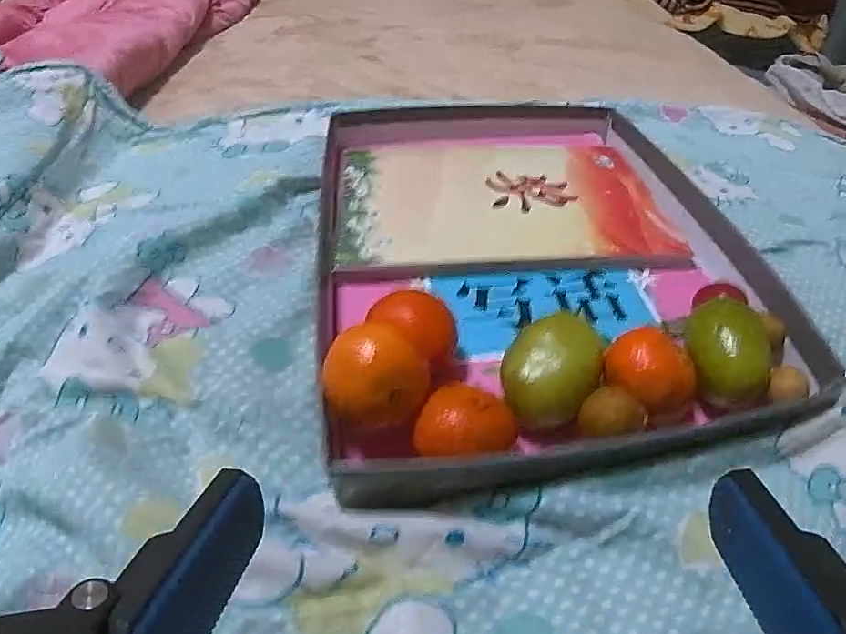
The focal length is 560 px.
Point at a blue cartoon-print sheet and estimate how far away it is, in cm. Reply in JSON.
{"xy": [38, 308], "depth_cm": 22.0}
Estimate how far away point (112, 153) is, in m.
0.382
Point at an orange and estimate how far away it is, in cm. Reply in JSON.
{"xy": [377, 378], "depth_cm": 18.6}
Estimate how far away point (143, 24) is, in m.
0.516
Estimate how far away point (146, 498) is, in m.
0.169
